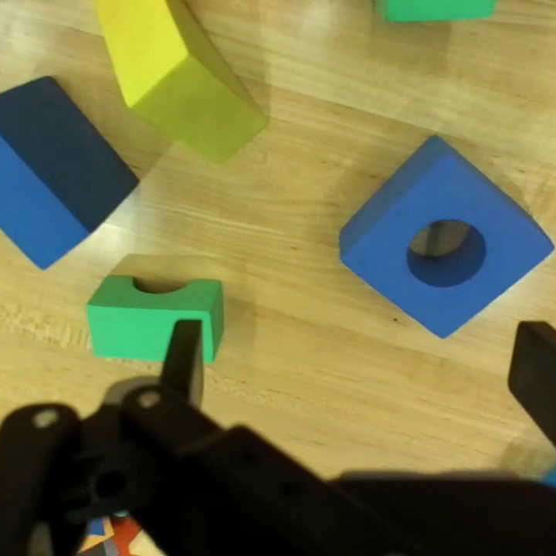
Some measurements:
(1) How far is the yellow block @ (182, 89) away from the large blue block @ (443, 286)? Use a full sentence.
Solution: A string stretched from the yellow block @ (182, 89) to the large blue block @ (443, 286) would measure 16.5 cm.
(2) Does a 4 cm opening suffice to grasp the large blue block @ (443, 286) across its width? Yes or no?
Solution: no
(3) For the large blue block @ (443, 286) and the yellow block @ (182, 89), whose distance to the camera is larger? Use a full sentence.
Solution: Of the large blue block @ (443, 286) and the yellow block @ (182, 89), the more remote from the camera is the large blue block.
